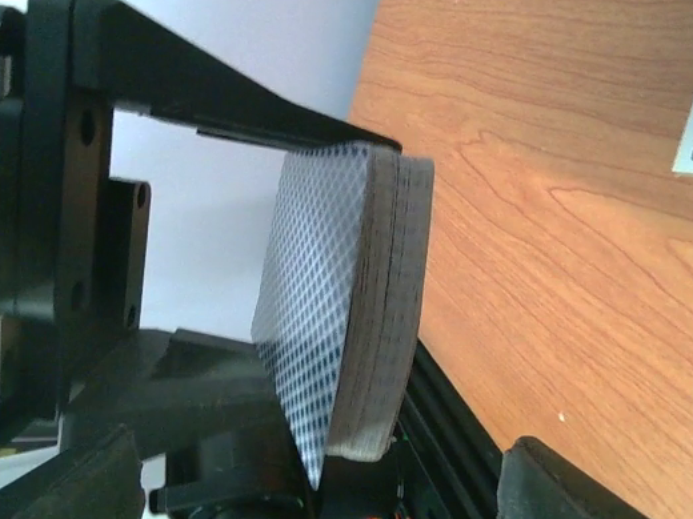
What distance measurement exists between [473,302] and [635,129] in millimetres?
118

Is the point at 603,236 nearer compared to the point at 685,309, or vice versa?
the point at 685,309

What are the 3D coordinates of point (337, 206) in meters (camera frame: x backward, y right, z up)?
(-0.108, -0.002, 0.011)

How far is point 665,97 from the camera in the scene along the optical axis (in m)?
0.198

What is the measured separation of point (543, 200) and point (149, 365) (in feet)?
0.625

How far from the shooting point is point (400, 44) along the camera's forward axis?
40.4cm

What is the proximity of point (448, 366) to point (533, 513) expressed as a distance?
23.2 cm

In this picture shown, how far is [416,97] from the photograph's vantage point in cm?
37.2

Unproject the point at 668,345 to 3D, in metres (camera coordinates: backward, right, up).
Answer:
(-0.187, 0.113, -0.030)

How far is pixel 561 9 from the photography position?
252 millimetres

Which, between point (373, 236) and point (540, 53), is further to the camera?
point (540, 53)

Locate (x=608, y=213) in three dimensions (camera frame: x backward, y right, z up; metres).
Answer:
(-0.216, 0.106, 0.018)

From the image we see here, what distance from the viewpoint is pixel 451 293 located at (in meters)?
0.311

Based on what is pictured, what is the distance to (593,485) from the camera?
7.1 centimetres

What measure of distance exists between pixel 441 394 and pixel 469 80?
190 millimetres

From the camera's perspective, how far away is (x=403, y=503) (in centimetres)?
31.9

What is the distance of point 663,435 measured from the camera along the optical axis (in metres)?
0.185

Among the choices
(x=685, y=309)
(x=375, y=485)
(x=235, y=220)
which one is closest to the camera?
(x=685, y=309)

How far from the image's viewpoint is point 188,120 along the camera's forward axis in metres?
0.114

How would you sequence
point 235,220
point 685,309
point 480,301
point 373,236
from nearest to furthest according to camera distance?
point 373,236, point 685,309, point 480,301, point 235,220

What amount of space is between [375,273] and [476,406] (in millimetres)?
206

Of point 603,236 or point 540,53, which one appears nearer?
point 603,236

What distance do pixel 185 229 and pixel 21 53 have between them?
452 mm
